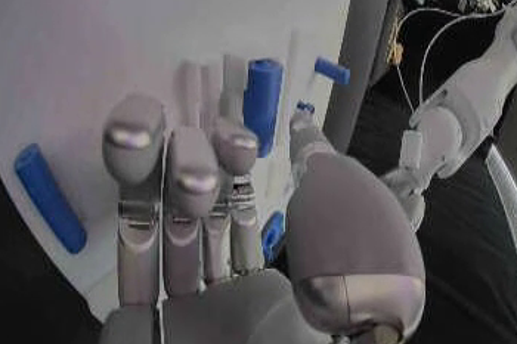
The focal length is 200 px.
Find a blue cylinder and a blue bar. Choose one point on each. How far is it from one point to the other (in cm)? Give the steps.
Blue cylinder: pixel (260, 102), depth ≈ 13.9 cm
Blue bar: pixel (340, 76), depth ≈ 21.3 cm
Gap in the image plane ≈ 10.1 cm
Depth gap = 21.3 - 13.9 = 7.4 cm
Total distance = √(gap in the image plane² + depth gap²) = √(10.1² + 7.4²) = 12.5 cm
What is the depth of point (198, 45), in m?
0.114
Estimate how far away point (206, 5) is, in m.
0.107
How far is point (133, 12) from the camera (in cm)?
7.7
